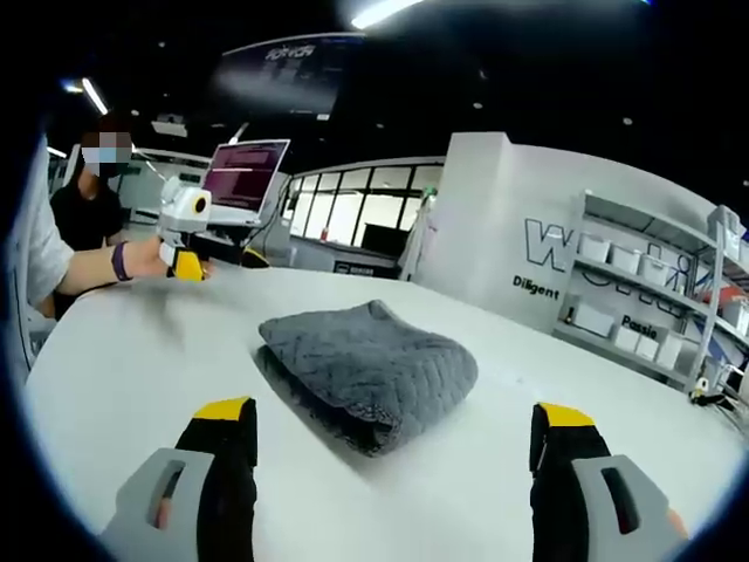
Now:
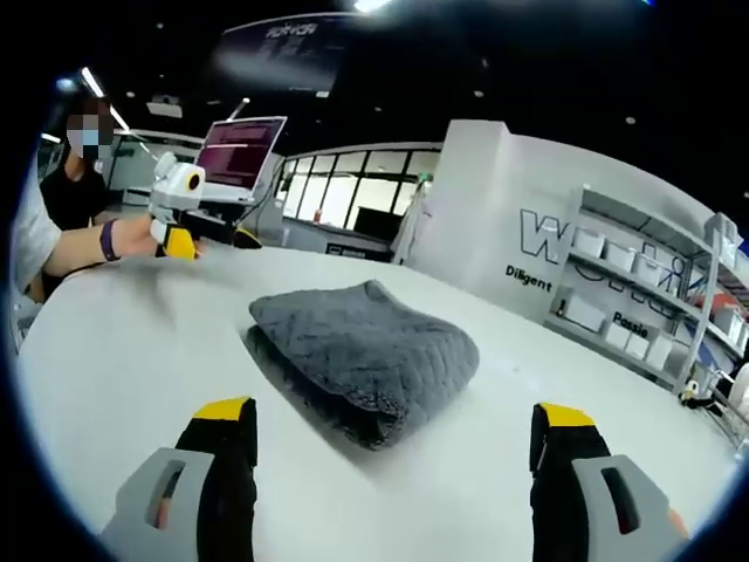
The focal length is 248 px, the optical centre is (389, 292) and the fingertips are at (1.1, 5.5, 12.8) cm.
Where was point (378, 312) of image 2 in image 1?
[380, 330]
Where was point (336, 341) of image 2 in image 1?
[339, 360]
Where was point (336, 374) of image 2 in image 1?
[338, 389]
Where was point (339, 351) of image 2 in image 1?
[341, 369]
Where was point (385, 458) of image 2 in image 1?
[382, 464]
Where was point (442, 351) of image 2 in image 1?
[439, 366]
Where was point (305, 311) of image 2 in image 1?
[311, 334]
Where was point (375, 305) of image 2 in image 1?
[377, 323]
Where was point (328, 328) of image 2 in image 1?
[332, 348]
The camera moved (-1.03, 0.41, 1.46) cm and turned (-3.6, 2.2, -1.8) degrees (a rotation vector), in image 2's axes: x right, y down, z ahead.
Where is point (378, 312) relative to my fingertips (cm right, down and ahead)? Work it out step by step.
Same point in image 1: (380, 330)
Lens distortion: small
With the camera's turn undone = (380, 330) rotated by (3.6, -2.2, 1.8) degrees = (370, 314)
Parallax in x = 370 − 378 = -8 px, too small to triangulate
Estimated depth ≈ 26.7 cm
Right of the camera = (x − centre x) × depth ÷ focal length = (378 − 389) × 26.7 ÷ 248 = -1.2 cm
Down from the camera = (y − centre y) × depth ÷ focal length = (312 − 292) × 26.7 ÷ 248 = 2.2 cm
Offset = (right, down, depth) − fingertips = (-1.2, 2.2, 26.7) − (1.1, 5.5, 12.8) = (-2.3, -3.3, 13.9) cm
Between the fingers? no
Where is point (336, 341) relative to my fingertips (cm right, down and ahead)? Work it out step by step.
Same point in image 1: (339, 360)
Lens distortion: small
With the camera's turn undone = (339, 360) rotated by (3.6, -2.2, 1.8) degrees = (328, 342)
Parallax in x = 328 − 336 = -8 px, too small to triangulate
Estimated depth ≈ 17.3 cm
Right of the camera = (x − centre x) × depth ÷ focal length = (336 − 389) × 17.3 ÷ 248 = -3.7 cm
Down from the camera = (y − centre y) × depth ÷ focal length = (341 − 292) × 17.3 ÷ 248 = 3.4 cm
Offset = (right, down, depth) − fingertips = (-3.7, 3.4, 17.3) − (1.1, 5.5, 12.8) = (-4.8, -2.1, 4.5) cm
Between the fingers? no
